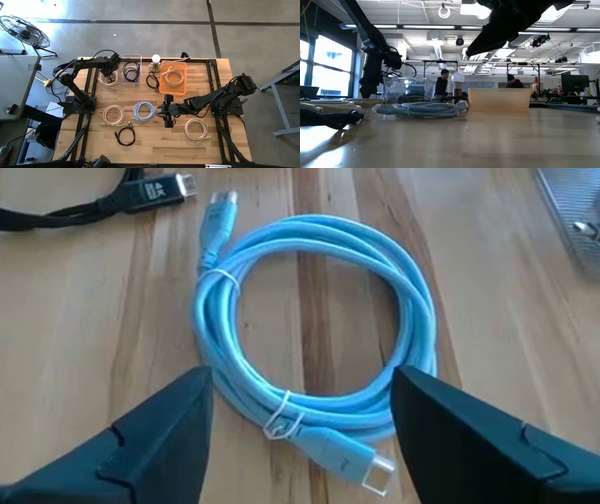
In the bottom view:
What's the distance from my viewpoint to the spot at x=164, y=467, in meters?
It's about 0.070 m away.
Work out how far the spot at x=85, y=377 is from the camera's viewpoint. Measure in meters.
That's 0.226 m.
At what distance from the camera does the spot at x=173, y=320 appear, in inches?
It's 9.8 in away.
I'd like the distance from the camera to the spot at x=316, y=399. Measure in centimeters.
It's about 22.6 cm away.
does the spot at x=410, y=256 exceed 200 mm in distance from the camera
yes
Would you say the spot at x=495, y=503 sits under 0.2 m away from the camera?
yes
